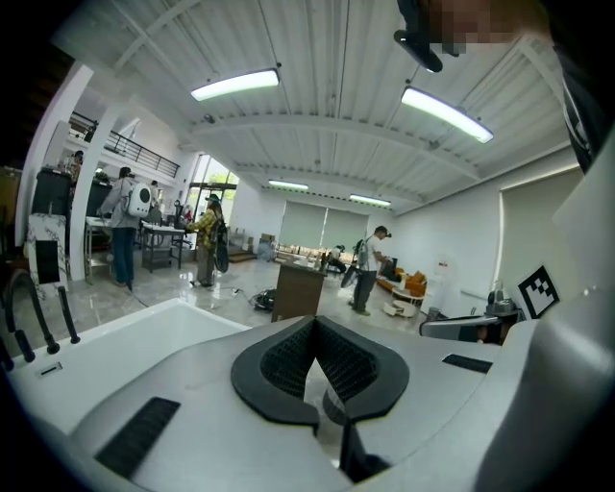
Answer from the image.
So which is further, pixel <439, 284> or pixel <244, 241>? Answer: pixel <244, 241>
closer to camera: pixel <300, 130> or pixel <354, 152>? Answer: pixel <300, 130>
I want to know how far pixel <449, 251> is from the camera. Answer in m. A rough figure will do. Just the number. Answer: 2.5
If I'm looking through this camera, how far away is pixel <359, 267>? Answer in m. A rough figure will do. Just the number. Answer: 2.3
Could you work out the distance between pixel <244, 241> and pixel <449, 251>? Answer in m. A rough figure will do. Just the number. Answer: 5.8
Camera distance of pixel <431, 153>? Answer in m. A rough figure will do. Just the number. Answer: 1.6
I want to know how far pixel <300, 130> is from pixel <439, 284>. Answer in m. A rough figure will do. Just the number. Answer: 4.0
